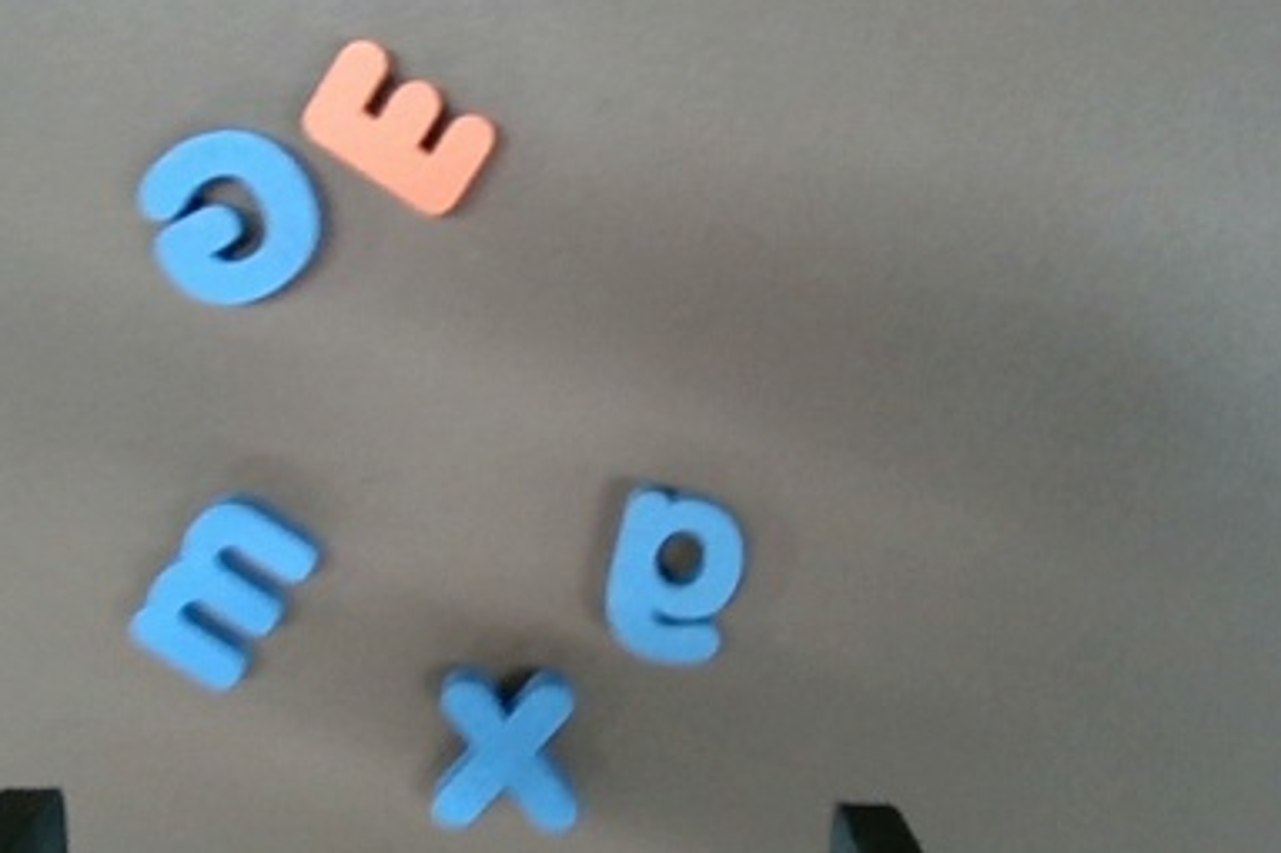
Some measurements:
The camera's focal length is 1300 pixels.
Calculate the distance from the orange letter located at column 399, row 142 to the blue letter located at column 199, row 242. Give it in centimeters.
=> 4.2
Would a 2 centimeters slot accommodate the blue letter located at column 199, row 242 widthwise? (Y/N)
=> N
Estimate the camera's range to the blue letter located at column 199, row 242. Give it in centimeters.
=> 24.2
